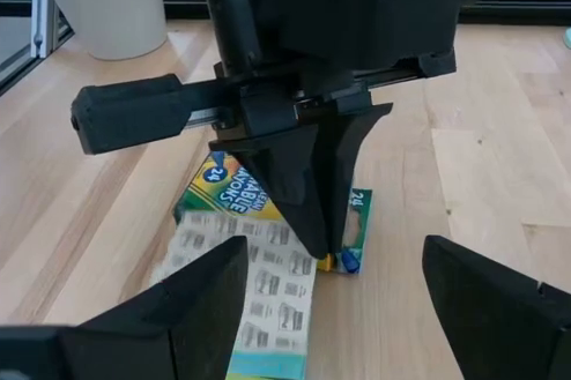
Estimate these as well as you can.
To bring the tool in line with the crayon box seen at (x=230, y=190), nudge it left.
Looking down the gripper's axis, the fingertips are behind the crayon box seen at (x=230, y=190) by 12 centimeters.
